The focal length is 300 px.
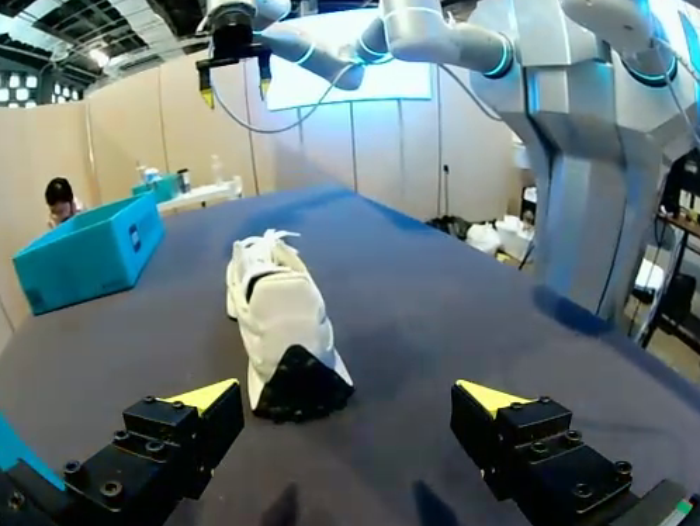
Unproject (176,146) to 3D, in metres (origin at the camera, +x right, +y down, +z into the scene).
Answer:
(-1.467, -0.996, 2.077)

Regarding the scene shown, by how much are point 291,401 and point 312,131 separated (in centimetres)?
233.3

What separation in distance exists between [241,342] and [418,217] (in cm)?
254.3

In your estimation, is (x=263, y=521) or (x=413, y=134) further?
(x=413, y=134)

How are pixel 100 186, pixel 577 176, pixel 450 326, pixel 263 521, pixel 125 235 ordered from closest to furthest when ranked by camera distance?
pixel 263 521, pixel 450 326, pixel 125 235, pixel 577 176, pixel 100 186

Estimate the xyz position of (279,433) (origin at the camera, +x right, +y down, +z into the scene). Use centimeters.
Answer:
(-5.8, 13.8, 20.8)

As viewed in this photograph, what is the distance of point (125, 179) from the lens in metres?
2.068

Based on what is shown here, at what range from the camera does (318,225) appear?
70.5 centimetres

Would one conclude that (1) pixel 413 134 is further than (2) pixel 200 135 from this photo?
Yes

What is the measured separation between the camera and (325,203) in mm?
909

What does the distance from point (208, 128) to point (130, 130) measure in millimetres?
812

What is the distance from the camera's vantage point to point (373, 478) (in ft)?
0.555

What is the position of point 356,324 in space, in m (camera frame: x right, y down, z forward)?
(0.007, 0.072, 0.344)

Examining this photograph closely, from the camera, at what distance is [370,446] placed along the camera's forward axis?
196 mm

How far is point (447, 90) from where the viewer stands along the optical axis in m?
2.255

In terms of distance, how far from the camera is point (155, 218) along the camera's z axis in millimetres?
685

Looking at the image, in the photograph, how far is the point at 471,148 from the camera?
2.493m

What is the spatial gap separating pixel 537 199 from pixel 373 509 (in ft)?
2.814

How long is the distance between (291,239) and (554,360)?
0.532m

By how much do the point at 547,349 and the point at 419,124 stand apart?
2494mm

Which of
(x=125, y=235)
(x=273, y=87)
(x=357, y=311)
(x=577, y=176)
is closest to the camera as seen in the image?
(x=357, y=311)

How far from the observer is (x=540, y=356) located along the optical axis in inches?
10.25

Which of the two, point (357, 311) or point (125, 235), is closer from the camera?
point (357, 311)
